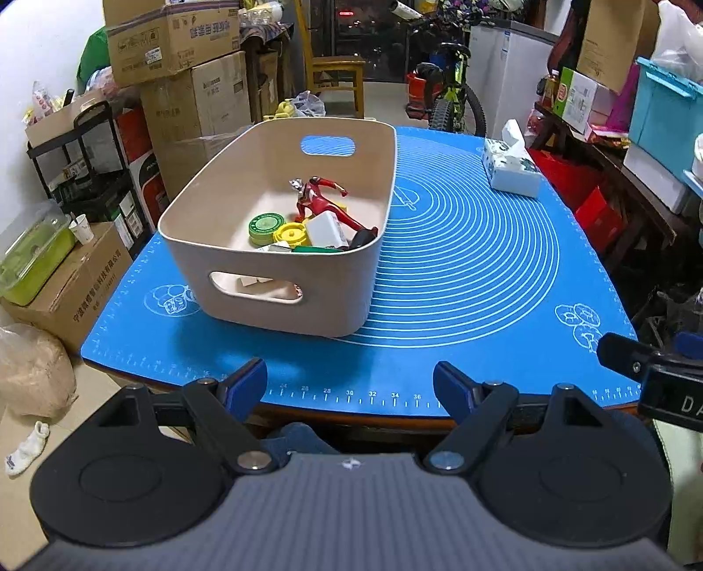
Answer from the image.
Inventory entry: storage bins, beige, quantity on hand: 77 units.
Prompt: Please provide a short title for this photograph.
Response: Robot Gripper at a Cluttered Workspace

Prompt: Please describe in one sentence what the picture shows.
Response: A dark gripper faces a table covered with a blue printed mat, on which stand a beige bin of small objects and a tissue box, in a cluttered room with cardboard boxes and a bicycle.

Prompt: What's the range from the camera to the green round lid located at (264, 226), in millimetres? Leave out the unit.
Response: 403

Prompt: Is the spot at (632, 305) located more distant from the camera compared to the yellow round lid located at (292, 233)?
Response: yes

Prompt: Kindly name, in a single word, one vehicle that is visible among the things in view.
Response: Bicycle

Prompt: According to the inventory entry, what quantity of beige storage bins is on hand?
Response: 77 units

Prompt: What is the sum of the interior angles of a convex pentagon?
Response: The interior angles of a convex pentagon sum to 540 degrees.

